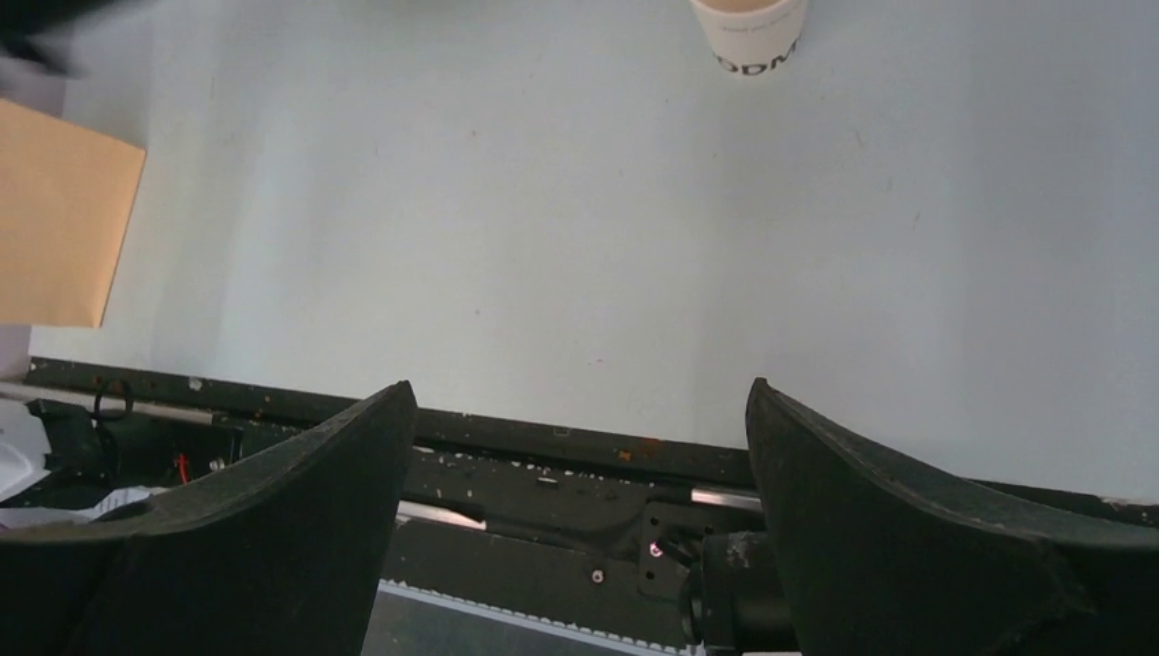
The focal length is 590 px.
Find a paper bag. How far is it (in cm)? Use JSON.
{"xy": [70, 170], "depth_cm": 59.9}
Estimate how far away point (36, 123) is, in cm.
56.6
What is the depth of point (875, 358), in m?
0.410
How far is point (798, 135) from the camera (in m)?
0.437
